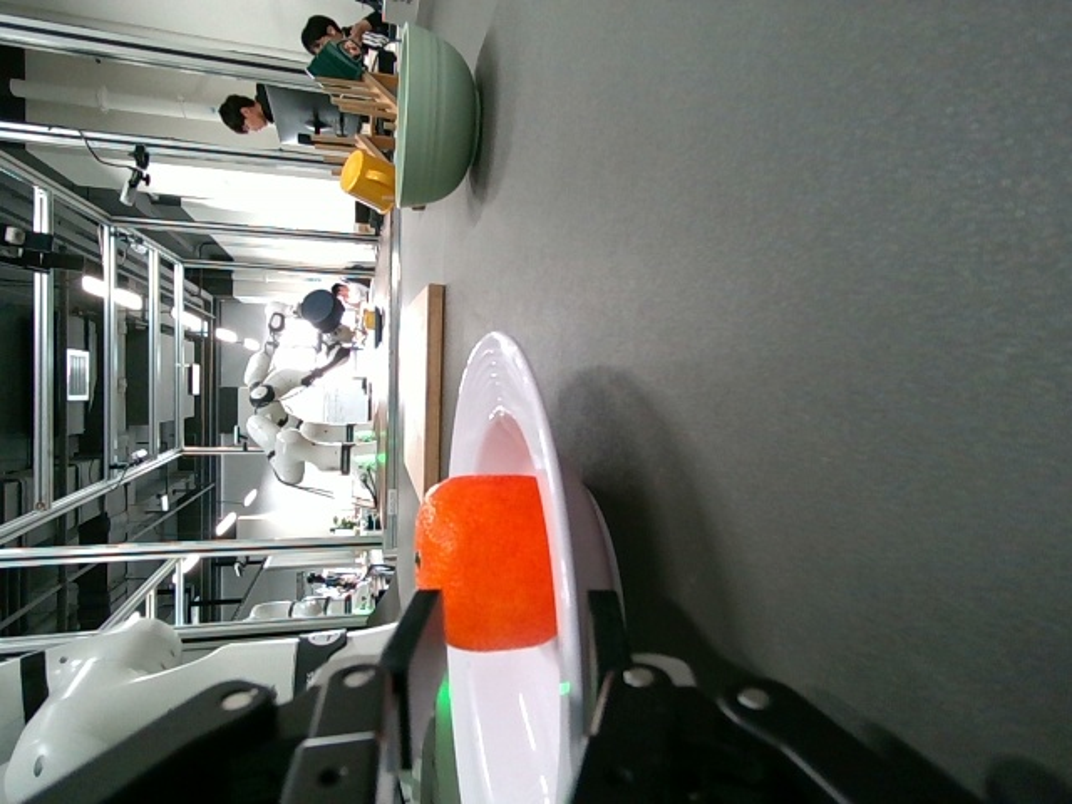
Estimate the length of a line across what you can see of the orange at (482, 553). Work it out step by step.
True size: about 5.4 cm
Edges: (477, 476), (490, 650)
Apparent size = sqrt((490 - 477)^2 + (650 - 476)^2) = 174 px
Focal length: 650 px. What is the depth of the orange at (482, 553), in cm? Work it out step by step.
Distance from the camera = focal length * true size / apparent size = 650 * 5.4 / 174 = 20.2 cm
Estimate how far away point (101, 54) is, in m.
1.236
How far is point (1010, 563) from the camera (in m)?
0.088
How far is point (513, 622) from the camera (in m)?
0.194
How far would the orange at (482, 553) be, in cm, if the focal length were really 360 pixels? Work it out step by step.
Distance from the camera = focal length * true size / apparent size = 360 * 5.4 / 174 = 11.2 cm
